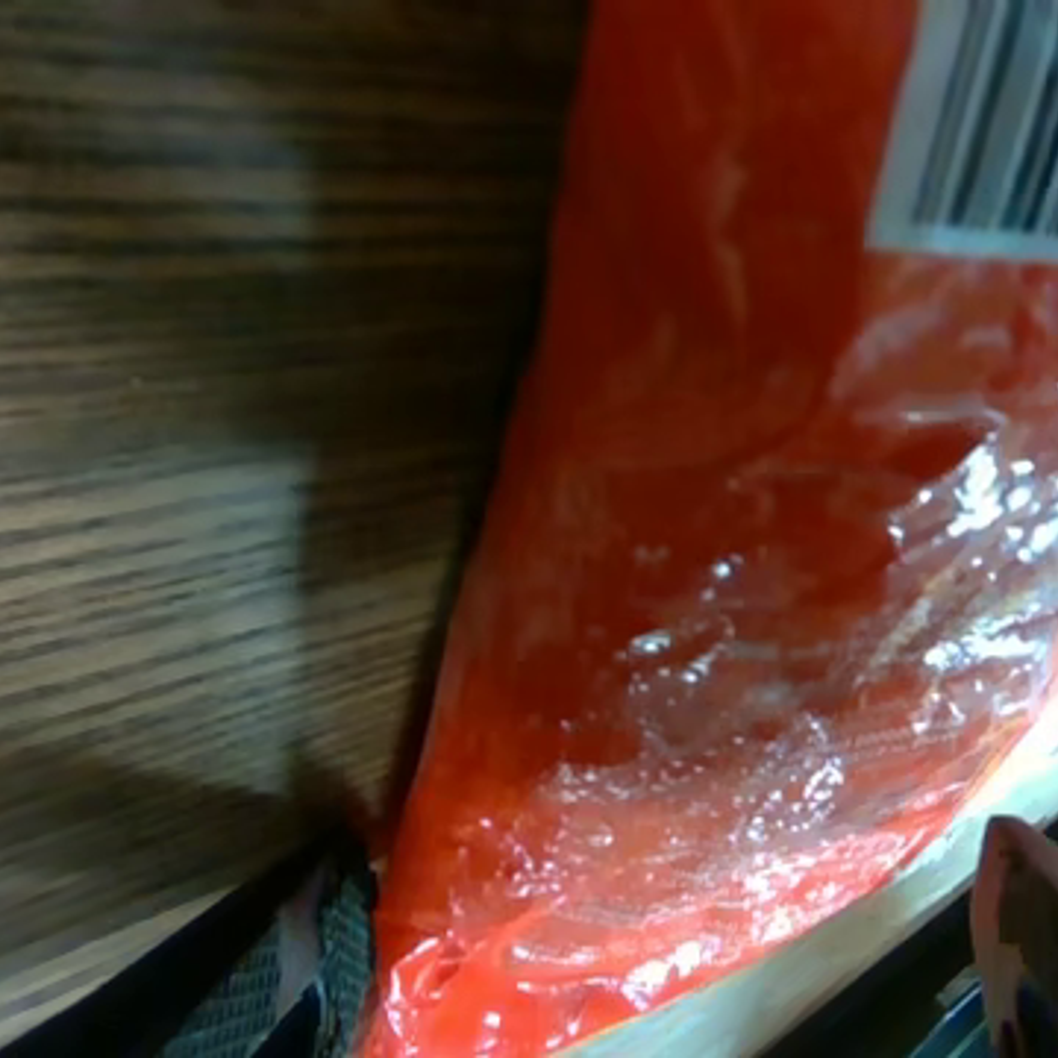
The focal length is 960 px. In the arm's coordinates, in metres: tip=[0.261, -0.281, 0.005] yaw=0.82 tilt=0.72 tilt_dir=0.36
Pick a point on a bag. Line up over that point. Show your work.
Bag: pixel (847, 592)
Spot straight below the gripper: (648, 848)
Gap right in the picture ≈ 0.017 m
Gap up in the picture ≈ 0.031 m
Picture right, in the arm's axes = (cos(yaw), sin(yaw)) = (cos(0.82), sin(0.82)) = (0.682, 0.731)
Picture up, in the arm's axes = (-sin(yaw), cos(yaw)) = (-0.731, 0.682)
Move = gap right * picture right + gap up * picture up = 0.017 * (0.682, 0.731) + 0.031 * (-0.731, 0.682) = (-0.011, 0.034) m
Goal = tip + move = (0.261, -0.281) + (-0.011, 0.034) = (0.250, -0.247) m
Distance to move = sqrt((-0.011)^2 + 0.034^2) = 0.036 m
Lined up already (within 0.02 m)? 0.036 >= 0.02, so no
